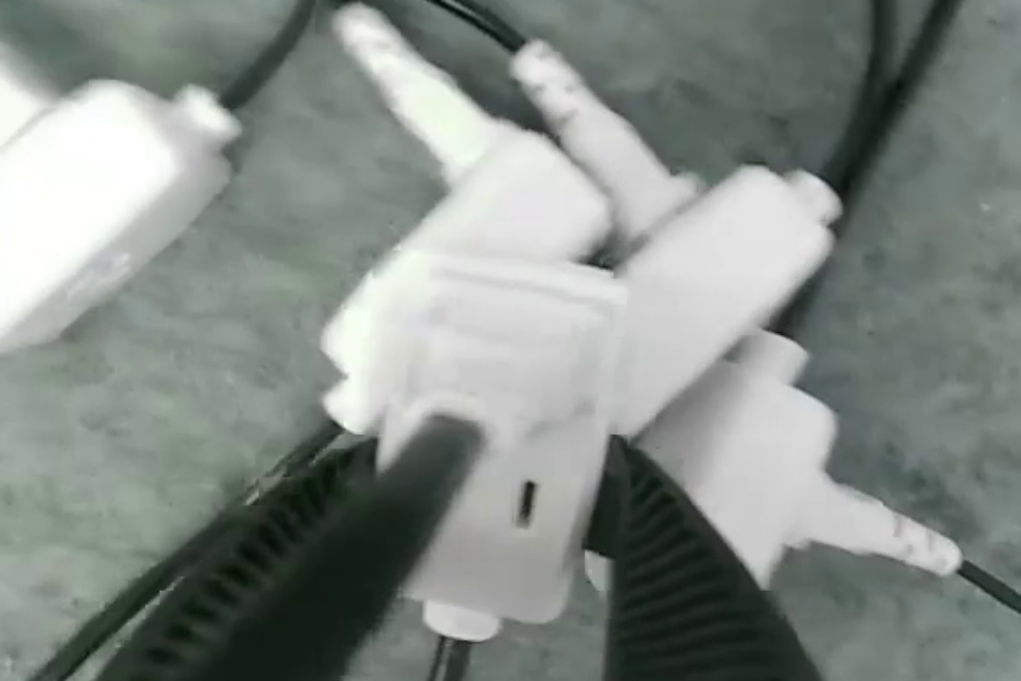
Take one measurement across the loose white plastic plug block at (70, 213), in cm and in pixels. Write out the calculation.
Real size ≈ 3.1 cm
Endpoints: (9, 140), (125, 279)
Size in pixels = √((125 - 9)² + (279 - 140)²) = 181 px
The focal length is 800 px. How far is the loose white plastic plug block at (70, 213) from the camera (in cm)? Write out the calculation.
Depth = focal length × real size / size in pixels = 800 × 3.1 / 181 = 13.7 cm
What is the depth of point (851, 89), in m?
0.15
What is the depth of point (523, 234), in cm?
12.8
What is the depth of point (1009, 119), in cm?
15.3
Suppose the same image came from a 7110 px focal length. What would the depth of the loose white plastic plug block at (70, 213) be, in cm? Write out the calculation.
Depth = focal length × real size / size in pixels = 7110 × 3.1 / 181 = 121.8 cm
